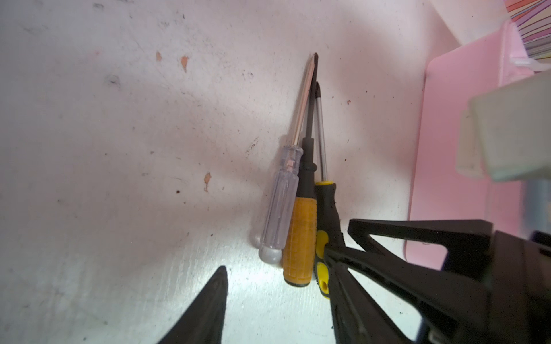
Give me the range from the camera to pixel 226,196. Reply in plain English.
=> From where the picture was taken, pixel 226,196 is about 12.3 centimetres away.
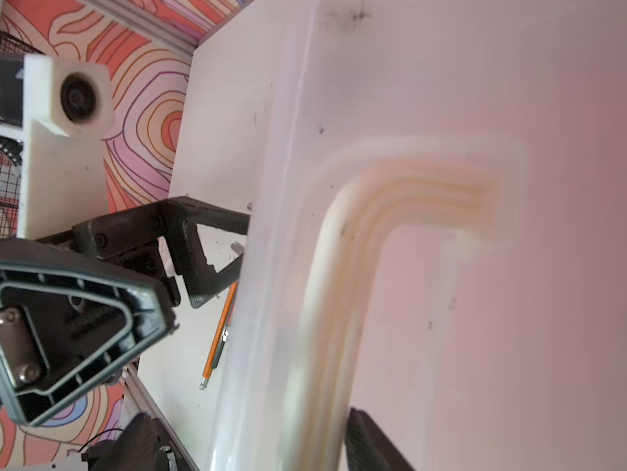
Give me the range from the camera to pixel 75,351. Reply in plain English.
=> From where the picture was taken, pixel 75,351 is about 11.8 centimetres away.
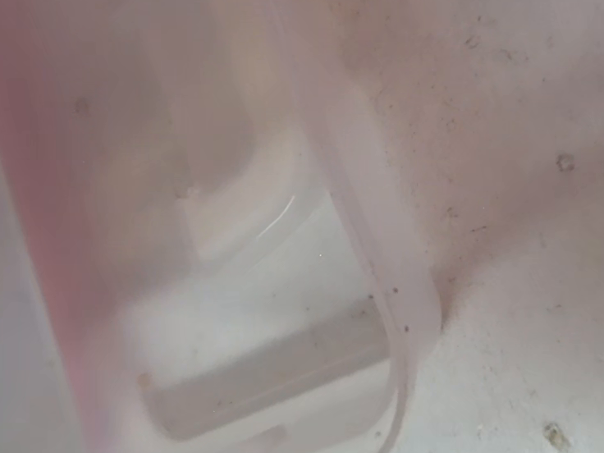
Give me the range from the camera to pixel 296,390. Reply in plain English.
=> From where the picture was taken, pixel 296,390 is about 19.1 centimetres away.
